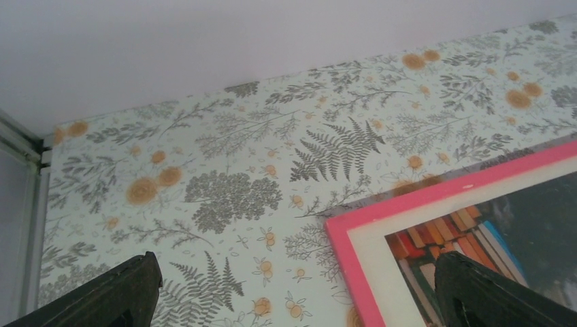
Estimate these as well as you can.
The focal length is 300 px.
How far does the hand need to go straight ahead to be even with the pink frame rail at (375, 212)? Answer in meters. 0.240m
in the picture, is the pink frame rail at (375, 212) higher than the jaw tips Yes
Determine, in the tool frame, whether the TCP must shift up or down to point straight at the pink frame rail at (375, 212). Down
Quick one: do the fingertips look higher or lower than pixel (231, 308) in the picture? Higher
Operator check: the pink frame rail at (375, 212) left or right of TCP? Right
